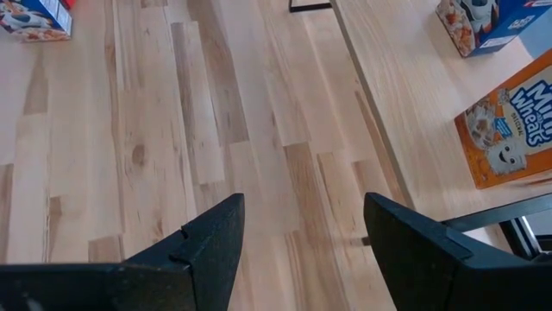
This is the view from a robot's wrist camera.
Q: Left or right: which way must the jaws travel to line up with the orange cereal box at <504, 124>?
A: right
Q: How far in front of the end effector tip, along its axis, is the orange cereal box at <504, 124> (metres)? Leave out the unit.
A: 0.115
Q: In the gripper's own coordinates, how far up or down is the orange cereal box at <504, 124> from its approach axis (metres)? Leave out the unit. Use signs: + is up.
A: +0.003
